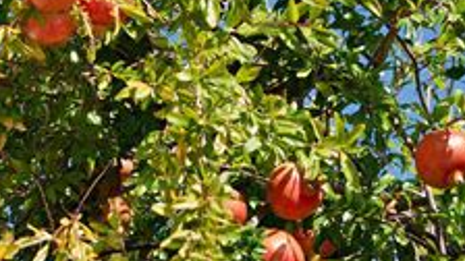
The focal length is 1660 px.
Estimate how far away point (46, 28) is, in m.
4.434
